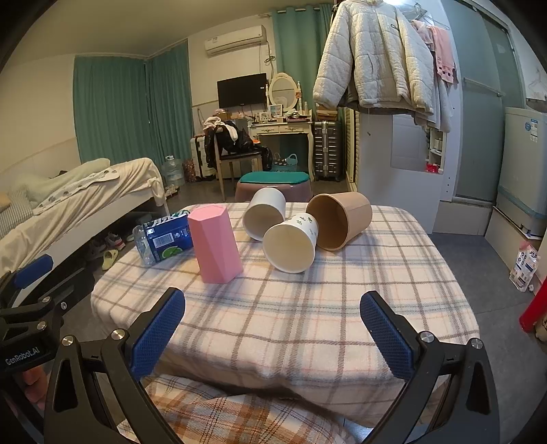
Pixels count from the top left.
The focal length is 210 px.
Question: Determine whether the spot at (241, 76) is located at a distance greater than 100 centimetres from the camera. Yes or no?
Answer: Yes.

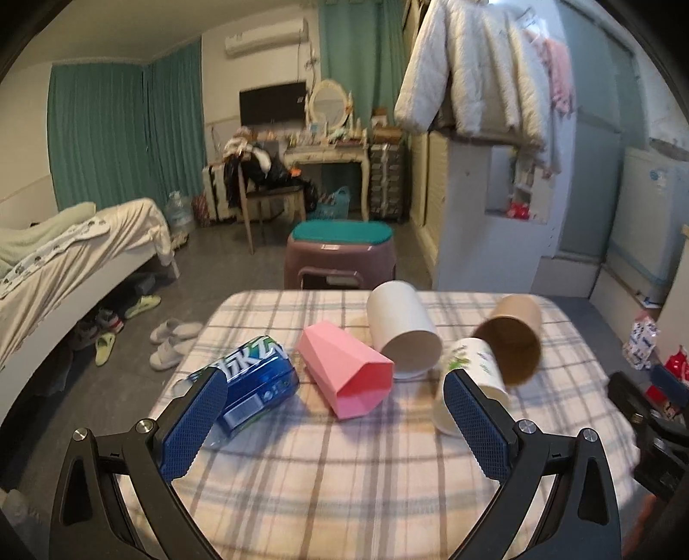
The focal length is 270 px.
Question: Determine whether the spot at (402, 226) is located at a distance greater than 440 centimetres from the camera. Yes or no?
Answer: No.

